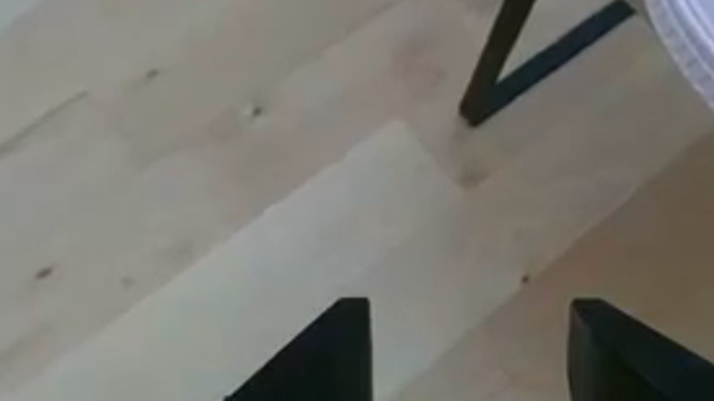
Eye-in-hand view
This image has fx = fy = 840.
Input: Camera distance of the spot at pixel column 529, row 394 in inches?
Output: Close to 13.4 in.
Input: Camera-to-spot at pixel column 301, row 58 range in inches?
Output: The spot at pixel column 301, row 58 sits about 15.2 in away.
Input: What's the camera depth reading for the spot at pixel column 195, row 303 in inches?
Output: It's about 13.5 in away.
